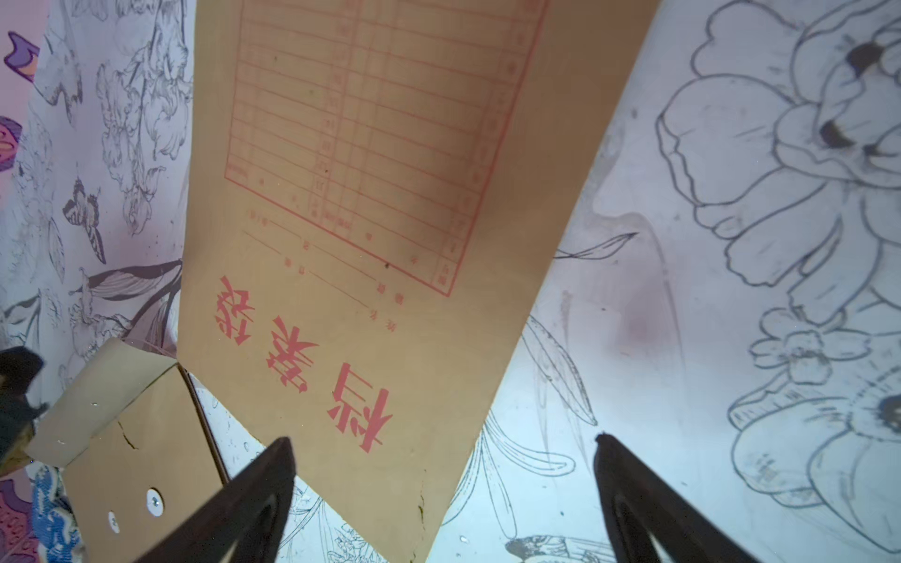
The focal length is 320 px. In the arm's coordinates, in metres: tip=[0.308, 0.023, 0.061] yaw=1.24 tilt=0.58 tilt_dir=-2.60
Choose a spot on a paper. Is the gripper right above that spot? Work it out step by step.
Paper: at (399, 130)
Spot straight below the gripper: (498, 384)
Offset right in the picture ≈ -0.051 m
Offset up in the picture ≈ 0.108 m
Picture right, in the arm's axes = (cos(yaw), sin(yaw)) = (cos(1.24), sin(1.24)) = (0.325, 0.946)
Picture up, in the arm's axes = (-sin(yaw), cos(yaw)) = (-0.946, 0.325)
Move = offset right × picture right + offset up × picture up = -0.051 × (0.325, 0.946) + 0.108 × (-0.946, 0.325) = (-0.119, -0.013) m
Target = tip + move = (0.308, 0.023) + (-0.119, -0.013) = (0.189, 0.010) m
Length of the move = √((-0.119)² + (-0.013)²) = 0.120 m
Lined up (within 0.02 m)? 0.120 ≥ 0.02, so no
